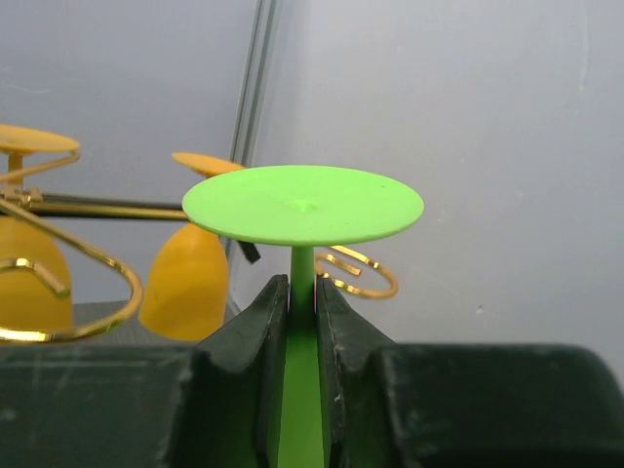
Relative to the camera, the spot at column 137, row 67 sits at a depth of 22.0 inches.
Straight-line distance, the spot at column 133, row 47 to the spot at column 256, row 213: 22.1 inches.
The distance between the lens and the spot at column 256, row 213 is 4.4 inches.
